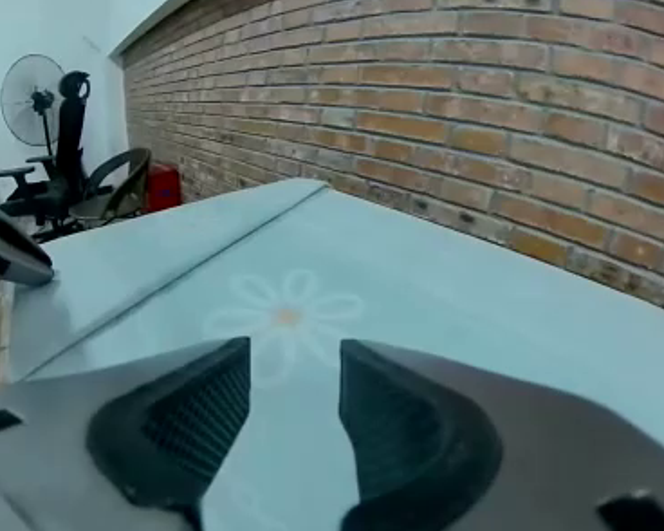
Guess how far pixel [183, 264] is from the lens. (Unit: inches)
12.3 inches
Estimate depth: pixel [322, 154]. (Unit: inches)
29.4 inches
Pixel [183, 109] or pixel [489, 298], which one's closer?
pixel [489, 298]
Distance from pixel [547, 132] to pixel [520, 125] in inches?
2.1 inches
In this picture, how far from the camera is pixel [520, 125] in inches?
17.1 inches
